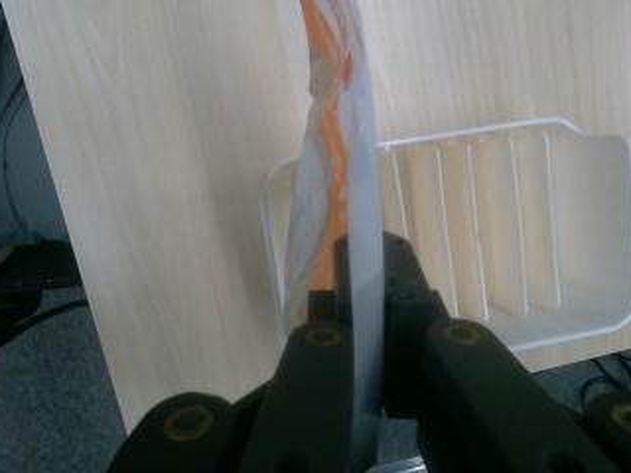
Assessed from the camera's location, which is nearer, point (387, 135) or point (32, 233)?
point (387, 135)

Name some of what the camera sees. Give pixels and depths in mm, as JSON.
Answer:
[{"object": "tray", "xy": [553, 225], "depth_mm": 291}]

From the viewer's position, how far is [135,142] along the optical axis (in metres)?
0.33

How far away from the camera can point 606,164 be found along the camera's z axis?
10.83 inches

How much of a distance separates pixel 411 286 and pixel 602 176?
26.5cm

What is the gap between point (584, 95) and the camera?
349mm

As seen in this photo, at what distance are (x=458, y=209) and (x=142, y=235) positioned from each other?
0.24 meters

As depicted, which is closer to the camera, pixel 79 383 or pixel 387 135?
pixel 387 135

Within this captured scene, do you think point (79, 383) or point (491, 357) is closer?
point (491, 357)

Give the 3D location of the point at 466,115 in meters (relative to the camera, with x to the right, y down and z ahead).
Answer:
(0.123, -0.099, 0.344)

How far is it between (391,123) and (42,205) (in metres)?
0.32

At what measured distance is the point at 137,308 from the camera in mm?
344

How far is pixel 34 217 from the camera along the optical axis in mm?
402

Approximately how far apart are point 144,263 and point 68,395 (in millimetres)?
815

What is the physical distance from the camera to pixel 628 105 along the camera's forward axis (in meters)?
0.35

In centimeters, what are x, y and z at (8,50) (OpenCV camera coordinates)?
(-26.2, -15.9, 37.1)

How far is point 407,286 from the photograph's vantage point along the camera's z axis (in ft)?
0.28

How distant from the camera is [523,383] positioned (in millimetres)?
60
